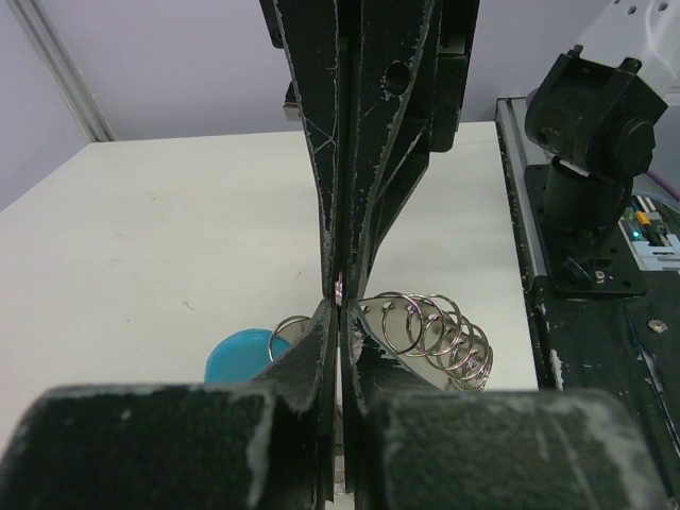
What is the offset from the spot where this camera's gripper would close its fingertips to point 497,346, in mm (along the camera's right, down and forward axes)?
(119, 52, 168)

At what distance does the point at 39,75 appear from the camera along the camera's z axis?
685mm

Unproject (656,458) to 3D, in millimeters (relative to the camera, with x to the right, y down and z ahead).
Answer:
(184, 121, 244)

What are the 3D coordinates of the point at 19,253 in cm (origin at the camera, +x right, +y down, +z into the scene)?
(-40.6, -0.1, 50.9)

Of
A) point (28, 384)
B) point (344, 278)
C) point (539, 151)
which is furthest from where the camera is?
point (539, 151)

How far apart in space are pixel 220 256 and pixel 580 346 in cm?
34.8

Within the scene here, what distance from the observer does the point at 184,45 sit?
669 millimetres

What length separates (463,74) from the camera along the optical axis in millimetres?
149

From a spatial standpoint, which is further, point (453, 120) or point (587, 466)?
point (453, 120)

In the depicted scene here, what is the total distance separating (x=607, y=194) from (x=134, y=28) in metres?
0.72

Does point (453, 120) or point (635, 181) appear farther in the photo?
point (635, 181)

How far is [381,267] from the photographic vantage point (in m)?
0.40

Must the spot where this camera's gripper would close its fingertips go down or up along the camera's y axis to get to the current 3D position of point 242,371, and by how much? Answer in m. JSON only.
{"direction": "down", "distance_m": 0.028}

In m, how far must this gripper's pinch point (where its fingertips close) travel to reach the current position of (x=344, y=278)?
0.01

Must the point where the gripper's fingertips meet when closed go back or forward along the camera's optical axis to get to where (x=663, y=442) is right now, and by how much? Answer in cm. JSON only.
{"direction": "forward", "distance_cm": 10.0}

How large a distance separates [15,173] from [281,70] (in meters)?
0.45

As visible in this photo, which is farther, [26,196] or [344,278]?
[26,196]

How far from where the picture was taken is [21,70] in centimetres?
65.5

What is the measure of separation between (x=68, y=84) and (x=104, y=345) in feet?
1.93

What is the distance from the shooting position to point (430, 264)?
0.40 m

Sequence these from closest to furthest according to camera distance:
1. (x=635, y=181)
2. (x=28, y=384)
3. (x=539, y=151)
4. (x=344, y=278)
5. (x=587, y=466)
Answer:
(x=587, y=466)
(x=344, y=278)
(x=28, y=384)
(x=635, y=181)
(x=539, y=151)

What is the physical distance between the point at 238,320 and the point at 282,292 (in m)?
0.05

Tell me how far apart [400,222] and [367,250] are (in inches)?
12.11

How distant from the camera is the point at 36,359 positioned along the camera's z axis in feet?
1.22

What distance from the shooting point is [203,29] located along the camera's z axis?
0.65 meters

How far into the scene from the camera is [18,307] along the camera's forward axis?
431 mm

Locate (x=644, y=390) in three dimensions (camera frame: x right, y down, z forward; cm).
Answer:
(19.9, 9.1, 27.4)
